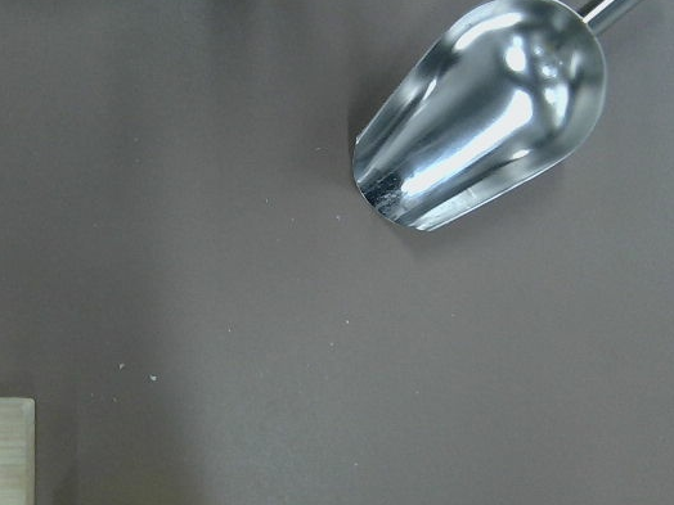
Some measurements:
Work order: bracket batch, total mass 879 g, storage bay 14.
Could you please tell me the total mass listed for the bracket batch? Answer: The total mass listed is 879 g.
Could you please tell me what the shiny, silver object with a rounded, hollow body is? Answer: A metal scoop.
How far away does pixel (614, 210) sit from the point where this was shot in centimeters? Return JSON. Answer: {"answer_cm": 38.4}
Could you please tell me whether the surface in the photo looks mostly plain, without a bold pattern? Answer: Yes, mostly plain.
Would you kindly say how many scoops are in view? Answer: There is one scoop in view.
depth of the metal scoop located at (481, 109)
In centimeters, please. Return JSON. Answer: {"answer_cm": 34.1}
